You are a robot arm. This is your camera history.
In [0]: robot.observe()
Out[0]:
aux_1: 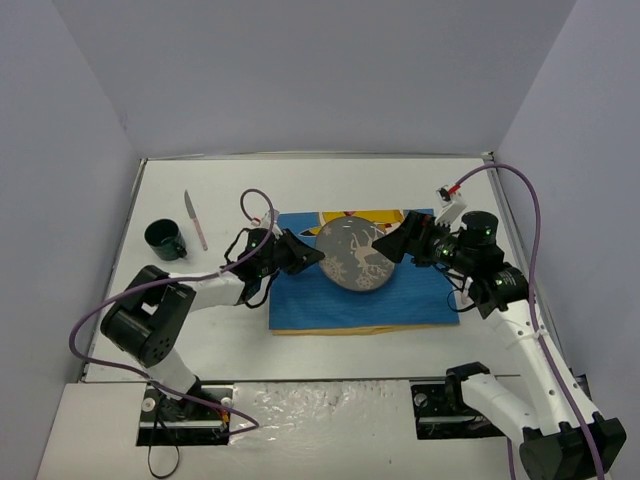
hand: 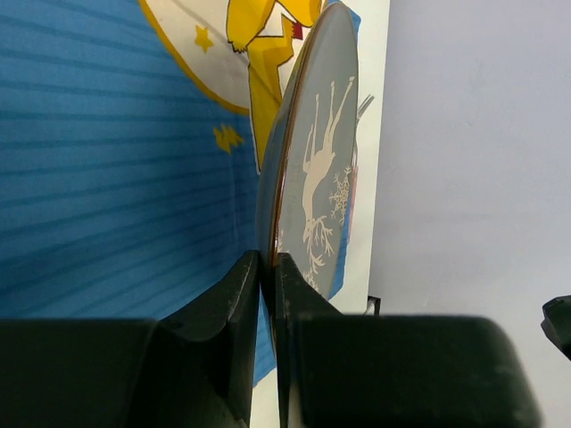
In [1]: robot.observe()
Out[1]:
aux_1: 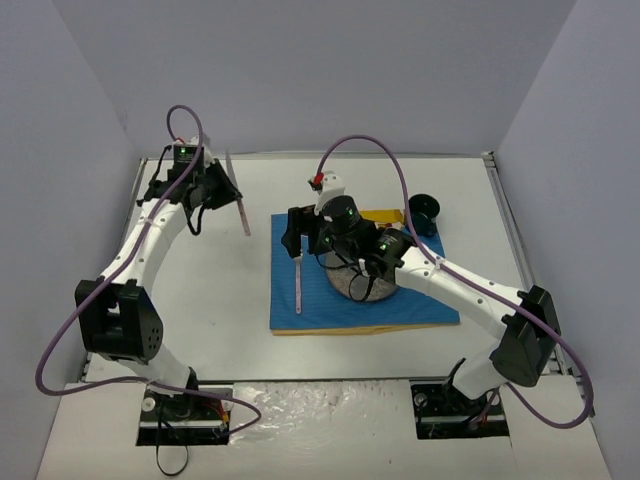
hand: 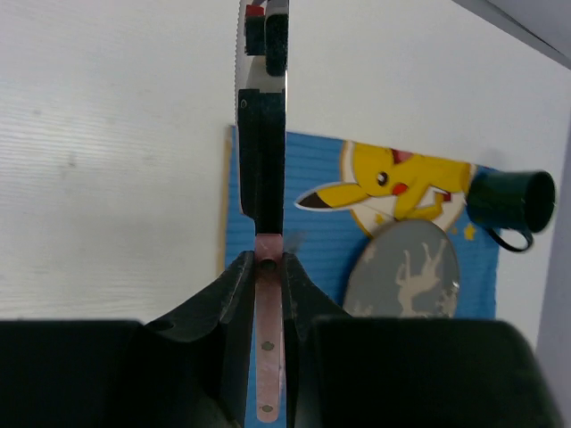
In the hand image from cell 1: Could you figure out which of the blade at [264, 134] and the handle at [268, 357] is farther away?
The handle.
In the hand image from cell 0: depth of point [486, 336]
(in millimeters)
33 millimetres.
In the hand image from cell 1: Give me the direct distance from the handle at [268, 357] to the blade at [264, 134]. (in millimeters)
105 millimetres.
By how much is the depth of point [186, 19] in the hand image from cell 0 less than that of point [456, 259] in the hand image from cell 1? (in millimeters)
286 millimetres.
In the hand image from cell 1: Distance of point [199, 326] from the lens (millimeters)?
71 millimetres.
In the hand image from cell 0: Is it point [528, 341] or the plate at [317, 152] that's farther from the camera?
Point [528, 341].
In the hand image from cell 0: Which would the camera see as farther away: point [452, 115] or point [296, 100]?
Point [452, 115].
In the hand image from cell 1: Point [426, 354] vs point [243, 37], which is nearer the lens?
Point [426, 354].
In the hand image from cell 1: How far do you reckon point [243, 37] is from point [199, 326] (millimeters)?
87 millimetres.
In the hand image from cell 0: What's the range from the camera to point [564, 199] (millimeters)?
568 millimetres.
